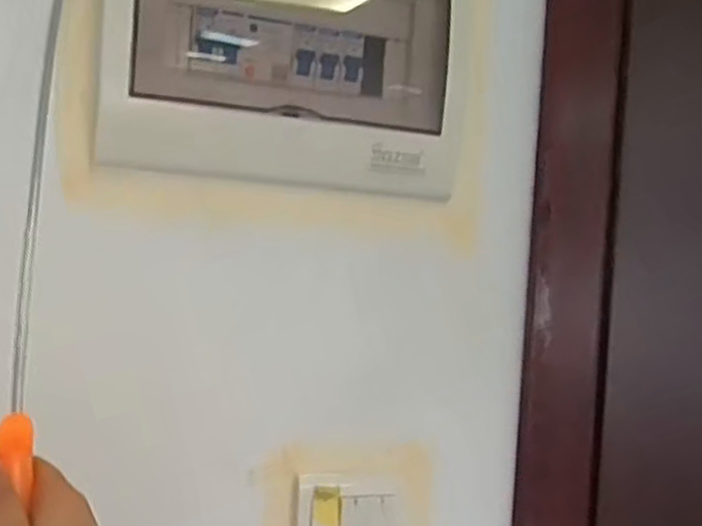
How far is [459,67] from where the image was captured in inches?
22.60

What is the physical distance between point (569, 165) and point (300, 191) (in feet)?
0.74

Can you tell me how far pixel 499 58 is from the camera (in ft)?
2.02

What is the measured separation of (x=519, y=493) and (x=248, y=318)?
0.871 ft

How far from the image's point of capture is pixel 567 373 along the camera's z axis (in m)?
0.63

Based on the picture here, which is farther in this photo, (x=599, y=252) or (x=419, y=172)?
(x=599, y=252)

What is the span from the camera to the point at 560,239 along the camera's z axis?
2.101 feet

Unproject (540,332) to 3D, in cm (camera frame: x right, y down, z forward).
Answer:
(15.3, 5.8, 63.1)

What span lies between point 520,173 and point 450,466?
243mm

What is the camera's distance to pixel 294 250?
1.930ft

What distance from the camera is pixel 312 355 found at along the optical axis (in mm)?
588

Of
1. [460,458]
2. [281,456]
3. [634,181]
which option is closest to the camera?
[281,456]

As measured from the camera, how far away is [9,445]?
0.34 meters

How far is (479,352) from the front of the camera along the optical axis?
624 millimetres

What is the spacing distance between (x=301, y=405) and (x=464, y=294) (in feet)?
0.53

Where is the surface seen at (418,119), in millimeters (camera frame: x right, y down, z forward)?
(48, -106, 578)

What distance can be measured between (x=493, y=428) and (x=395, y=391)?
90mm

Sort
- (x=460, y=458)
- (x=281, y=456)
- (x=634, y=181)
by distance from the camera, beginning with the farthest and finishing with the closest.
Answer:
(x=634, y=181)
(x=460, y=458)
(x=281, y=456)

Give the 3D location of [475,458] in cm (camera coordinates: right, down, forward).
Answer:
(9.9, 15.9, 61.2)

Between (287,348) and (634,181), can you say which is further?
(634,181)

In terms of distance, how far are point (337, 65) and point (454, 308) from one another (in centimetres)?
21.4

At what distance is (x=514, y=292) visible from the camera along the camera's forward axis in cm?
63.5
